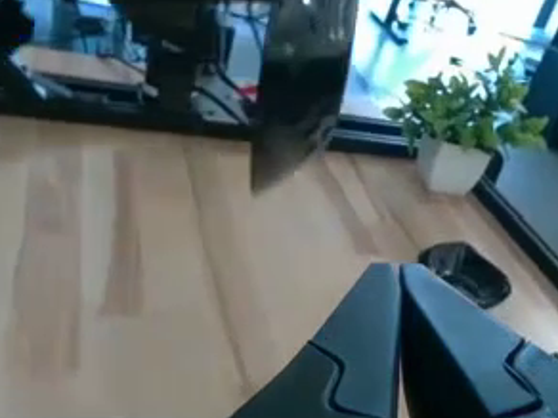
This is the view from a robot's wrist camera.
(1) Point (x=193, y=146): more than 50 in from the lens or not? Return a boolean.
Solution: False
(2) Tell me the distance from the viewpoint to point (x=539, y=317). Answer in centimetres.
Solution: Approximately 55.9 cm
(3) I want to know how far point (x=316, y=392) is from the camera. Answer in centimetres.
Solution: Approximately 6.4 cm
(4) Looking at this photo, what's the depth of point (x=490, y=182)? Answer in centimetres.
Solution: Approximately 75.5 cm
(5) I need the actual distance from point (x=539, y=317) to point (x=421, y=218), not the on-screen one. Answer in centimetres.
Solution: Approximately 16.8 cm
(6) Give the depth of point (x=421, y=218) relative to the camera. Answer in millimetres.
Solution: Approximately 670 mm
